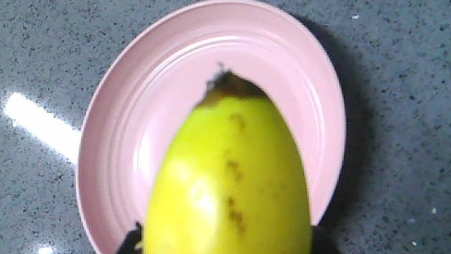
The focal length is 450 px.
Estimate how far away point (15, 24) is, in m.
0.457
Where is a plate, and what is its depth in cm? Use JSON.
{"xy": [145, 95], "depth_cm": 34.3}
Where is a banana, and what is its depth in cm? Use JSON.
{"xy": [227, 239], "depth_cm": 7.8}
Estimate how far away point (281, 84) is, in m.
0.287
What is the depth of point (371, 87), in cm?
26.6
